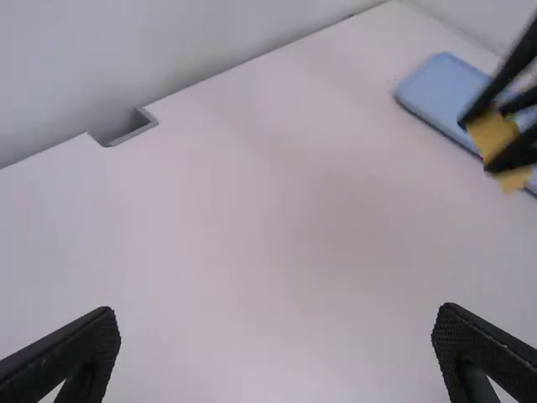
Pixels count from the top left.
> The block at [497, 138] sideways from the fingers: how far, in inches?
Right 5.2 inches
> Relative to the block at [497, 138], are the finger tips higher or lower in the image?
Lower
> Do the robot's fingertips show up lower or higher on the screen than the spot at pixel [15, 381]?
Higher
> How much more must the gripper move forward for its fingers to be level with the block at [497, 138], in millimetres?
~120 millimetres
